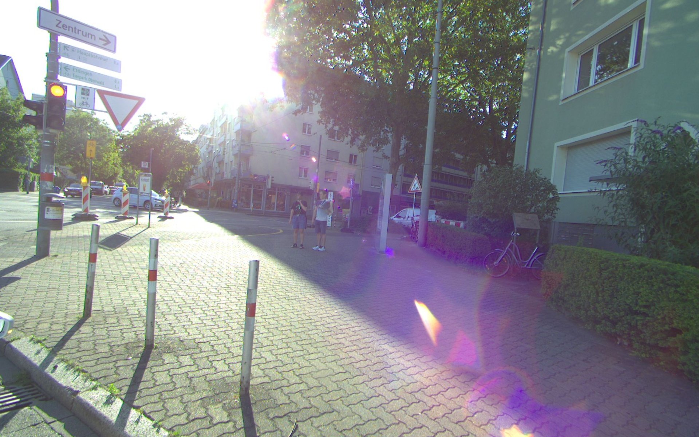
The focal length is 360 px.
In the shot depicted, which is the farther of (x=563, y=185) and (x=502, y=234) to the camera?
(x=563, y=185)

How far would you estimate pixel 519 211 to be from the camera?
922 centimetres

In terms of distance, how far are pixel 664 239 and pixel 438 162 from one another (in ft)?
62.2

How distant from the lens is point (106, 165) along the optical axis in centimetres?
6985

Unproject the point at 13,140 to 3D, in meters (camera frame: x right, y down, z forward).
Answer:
(-34.08, -8.52, 36.23)

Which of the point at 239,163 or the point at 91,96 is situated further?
the point at 239,163

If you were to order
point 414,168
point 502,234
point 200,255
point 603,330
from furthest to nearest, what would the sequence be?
point 414,168 > point 502,234 > point 200,255 > point 603,330

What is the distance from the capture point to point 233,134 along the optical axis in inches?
1829

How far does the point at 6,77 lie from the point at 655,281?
246 ft

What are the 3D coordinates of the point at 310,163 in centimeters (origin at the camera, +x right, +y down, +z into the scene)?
(-530, -810, 4668)

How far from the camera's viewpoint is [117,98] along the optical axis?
22.9 feet

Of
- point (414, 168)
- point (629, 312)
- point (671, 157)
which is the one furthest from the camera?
point (414, 168)

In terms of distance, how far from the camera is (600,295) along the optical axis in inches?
183

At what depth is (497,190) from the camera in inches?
364

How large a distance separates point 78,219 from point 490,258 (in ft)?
47.4

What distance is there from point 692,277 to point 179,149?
145 feet

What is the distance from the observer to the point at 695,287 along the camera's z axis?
3374 mm

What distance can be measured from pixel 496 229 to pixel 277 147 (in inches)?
1508

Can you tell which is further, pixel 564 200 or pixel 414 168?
pixel 414 168

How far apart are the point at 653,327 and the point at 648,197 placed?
193 centimetres

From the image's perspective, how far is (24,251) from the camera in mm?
7188

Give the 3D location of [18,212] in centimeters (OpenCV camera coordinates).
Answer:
(-1323, -62, 1427)

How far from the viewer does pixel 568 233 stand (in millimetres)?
8766
